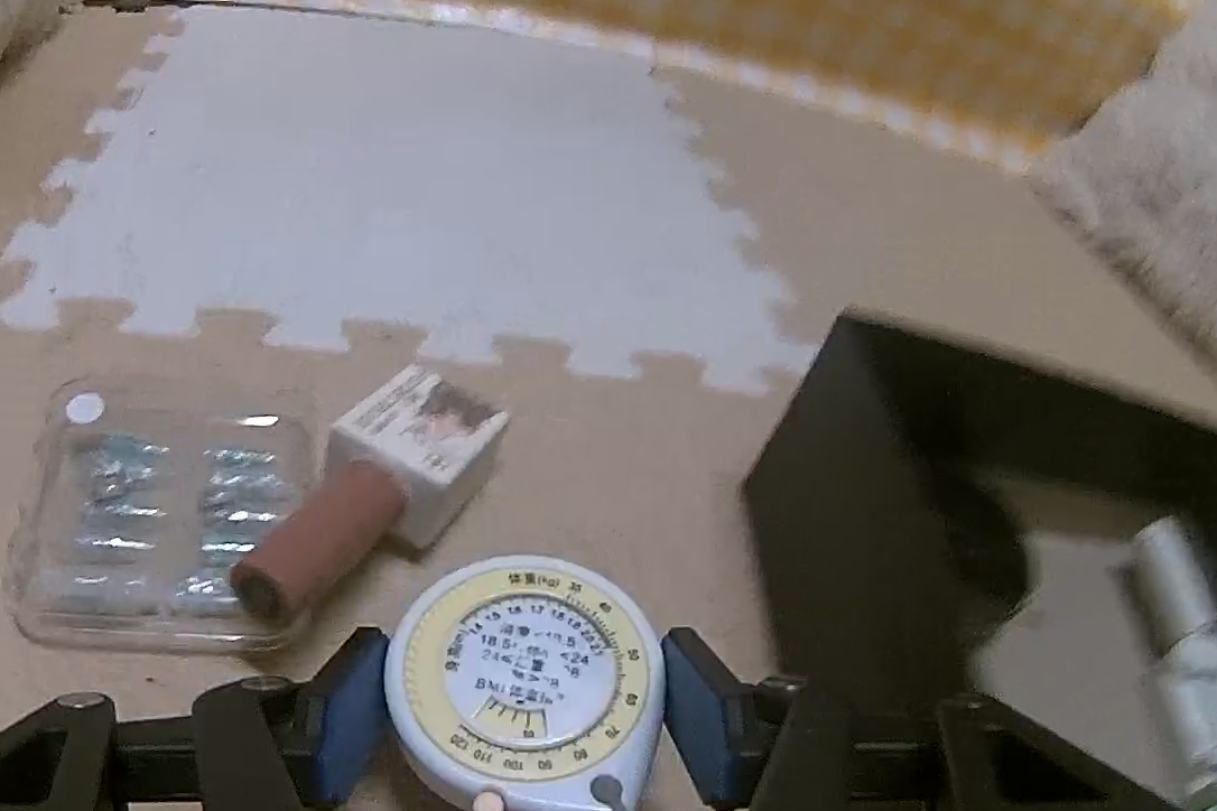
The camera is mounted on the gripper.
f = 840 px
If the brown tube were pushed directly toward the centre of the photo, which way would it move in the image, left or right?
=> right
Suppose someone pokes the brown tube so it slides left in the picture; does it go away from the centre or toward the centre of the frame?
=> away from the centre
